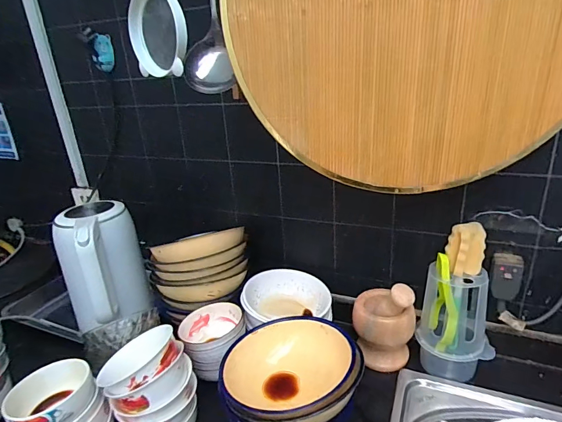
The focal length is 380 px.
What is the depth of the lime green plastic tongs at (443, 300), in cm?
60.5
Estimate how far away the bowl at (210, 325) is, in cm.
65.0
